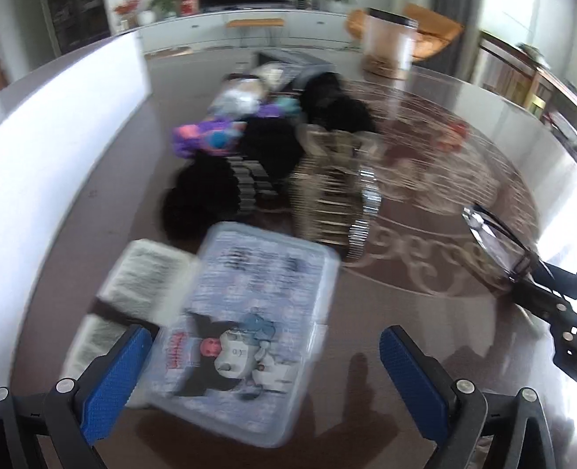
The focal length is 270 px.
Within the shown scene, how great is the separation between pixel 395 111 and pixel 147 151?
0.301 metres

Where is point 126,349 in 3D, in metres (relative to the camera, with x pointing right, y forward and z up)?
(-0.058, 0.078, -0.041)

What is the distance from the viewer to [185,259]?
141 millimetres

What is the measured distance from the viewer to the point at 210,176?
155 millimetres

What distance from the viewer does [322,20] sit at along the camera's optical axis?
6.569 ft

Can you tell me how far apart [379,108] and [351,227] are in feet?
0.744

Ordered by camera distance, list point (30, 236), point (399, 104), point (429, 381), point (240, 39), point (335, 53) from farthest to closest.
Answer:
point (240, 39) > point (335, 53) > point (399, 104) > point (30, 236) > point (429, 381)

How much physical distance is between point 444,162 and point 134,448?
1.149 ft

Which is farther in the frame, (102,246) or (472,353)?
(102,246)

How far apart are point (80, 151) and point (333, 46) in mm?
2799

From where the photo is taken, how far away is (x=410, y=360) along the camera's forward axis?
0.081 meters

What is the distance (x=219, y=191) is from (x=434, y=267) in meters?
0.151

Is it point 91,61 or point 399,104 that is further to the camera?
point 399,104

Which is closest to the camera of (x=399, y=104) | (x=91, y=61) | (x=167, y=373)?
(x=167, y=373)

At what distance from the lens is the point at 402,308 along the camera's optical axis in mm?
151

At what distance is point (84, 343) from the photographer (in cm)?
11.7

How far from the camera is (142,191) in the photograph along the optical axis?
0.652ft

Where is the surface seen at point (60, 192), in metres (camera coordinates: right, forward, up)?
(-0.177, 0.155, 0.036)

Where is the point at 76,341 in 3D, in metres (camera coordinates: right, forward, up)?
(-0.129, 0.119, -0.065)

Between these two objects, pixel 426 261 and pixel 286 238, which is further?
pixel 426 261

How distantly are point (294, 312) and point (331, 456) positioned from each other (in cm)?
7.9

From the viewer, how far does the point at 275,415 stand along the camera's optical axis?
8.7cm

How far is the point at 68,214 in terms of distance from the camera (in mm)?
179
